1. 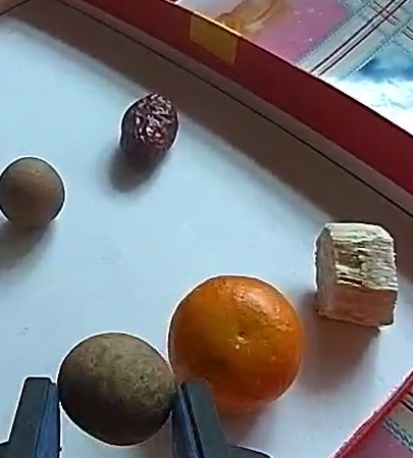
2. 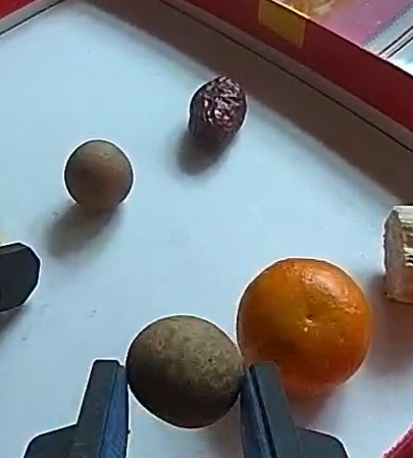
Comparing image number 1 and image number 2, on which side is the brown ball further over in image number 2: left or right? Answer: right
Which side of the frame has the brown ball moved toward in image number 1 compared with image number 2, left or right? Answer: left
